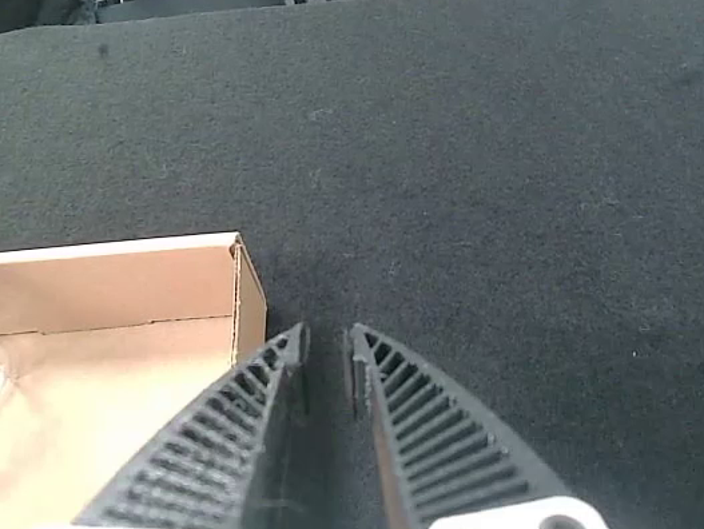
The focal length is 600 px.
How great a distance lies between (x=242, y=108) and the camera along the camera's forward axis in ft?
1.12

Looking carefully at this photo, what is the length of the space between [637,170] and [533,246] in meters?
0.07

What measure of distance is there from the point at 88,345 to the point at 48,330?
0.02m

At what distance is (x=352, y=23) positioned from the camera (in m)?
0.37

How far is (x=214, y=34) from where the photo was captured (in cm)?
38.3

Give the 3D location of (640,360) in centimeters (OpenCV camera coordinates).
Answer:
(11.2, 3.7, 23.5)

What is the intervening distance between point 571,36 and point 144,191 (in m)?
0.25

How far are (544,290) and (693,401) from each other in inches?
2.69

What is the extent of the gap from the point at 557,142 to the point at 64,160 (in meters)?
0.26

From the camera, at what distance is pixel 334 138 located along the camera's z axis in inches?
12.62

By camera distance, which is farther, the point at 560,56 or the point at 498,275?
the point at 560,56

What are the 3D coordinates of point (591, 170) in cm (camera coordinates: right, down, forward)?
(11.5, -4.5, 28.9)

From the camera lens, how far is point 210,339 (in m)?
0.26

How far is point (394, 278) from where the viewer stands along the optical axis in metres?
0.27

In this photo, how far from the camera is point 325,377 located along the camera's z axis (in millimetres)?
245

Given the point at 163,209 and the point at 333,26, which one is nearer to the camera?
the point at 163,209

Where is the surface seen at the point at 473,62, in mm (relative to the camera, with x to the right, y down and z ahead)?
(69, -115, 341)

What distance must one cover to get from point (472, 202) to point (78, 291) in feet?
0.58

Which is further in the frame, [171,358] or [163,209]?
[163,209]

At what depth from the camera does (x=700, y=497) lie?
0.673 ft

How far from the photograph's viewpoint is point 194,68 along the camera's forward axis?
366 millimetres

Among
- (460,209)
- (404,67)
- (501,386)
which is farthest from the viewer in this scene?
(404,67)

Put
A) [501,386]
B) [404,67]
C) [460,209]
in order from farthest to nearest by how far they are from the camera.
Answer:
[404,67], [460,209], [501,386]
